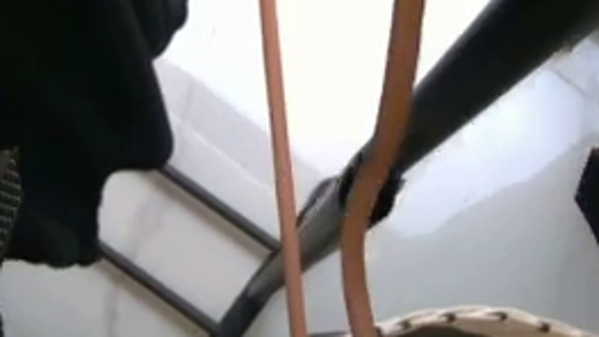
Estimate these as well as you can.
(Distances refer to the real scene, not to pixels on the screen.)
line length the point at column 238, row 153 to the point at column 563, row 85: 544 millimeters.
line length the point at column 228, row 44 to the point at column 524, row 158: 494 millimeters.
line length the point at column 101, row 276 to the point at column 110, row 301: 38 millimeters.
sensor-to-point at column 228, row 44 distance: 1098 millimeters.
